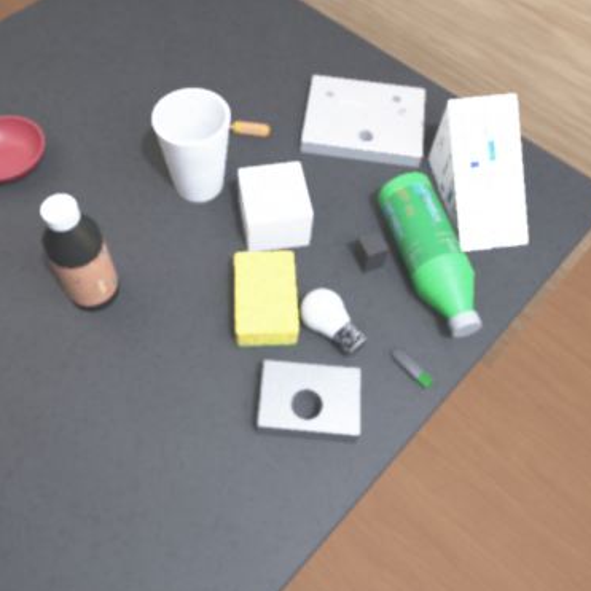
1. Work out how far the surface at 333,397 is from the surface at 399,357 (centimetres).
8.8
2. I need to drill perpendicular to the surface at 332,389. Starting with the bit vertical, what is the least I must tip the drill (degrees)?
0
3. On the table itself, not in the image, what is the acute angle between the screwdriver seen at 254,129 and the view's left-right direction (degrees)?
7
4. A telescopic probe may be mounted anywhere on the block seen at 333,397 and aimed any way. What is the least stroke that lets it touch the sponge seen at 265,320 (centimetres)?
2.5
